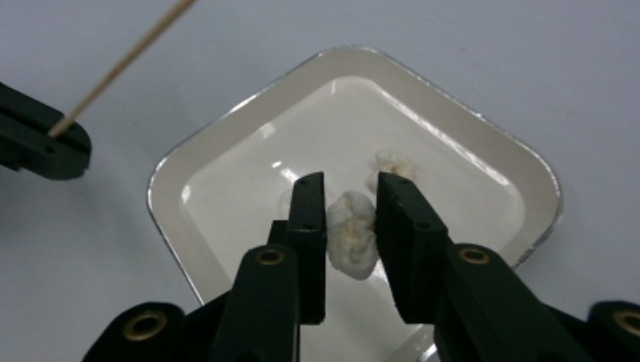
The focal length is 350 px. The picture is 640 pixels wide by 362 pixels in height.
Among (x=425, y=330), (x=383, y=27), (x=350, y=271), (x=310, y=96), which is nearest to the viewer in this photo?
(x=350, y=271)

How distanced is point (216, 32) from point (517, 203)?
9.33 inches

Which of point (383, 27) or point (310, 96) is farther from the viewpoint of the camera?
point (383, 27)

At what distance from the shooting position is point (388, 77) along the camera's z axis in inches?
7.73

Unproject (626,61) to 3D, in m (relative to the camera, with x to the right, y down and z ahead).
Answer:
(0.170, -0.066, 0.189)

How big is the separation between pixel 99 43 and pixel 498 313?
13.27 inches

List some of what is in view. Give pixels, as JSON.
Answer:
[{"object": "skewer", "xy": [141, 48]}]

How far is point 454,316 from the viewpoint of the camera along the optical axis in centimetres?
6.6

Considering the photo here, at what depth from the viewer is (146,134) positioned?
21.9cm

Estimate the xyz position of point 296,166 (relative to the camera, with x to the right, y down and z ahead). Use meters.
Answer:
(-0.013, -0.008, 0.186)

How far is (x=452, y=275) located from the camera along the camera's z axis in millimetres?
65

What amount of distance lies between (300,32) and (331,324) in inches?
7.80

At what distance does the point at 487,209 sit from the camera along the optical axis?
6.15 inches

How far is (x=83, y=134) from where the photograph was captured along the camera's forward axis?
149 millimetres

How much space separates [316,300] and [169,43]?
0.852 ft

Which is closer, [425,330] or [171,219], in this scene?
[425,330]

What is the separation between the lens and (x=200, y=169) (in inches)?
7.65

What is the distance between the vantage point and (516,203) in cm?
15.6
